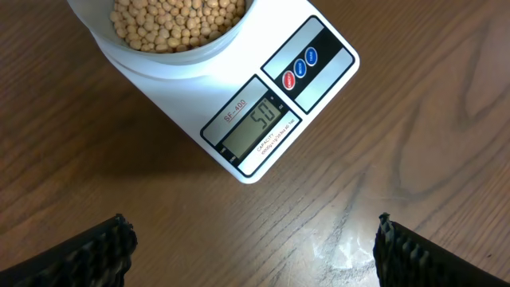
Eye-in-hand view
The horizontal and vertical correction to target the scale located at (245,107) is 1.0 cm left and 0.6 cm up.
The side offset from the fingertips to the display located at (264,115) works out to 0.6 cm right.
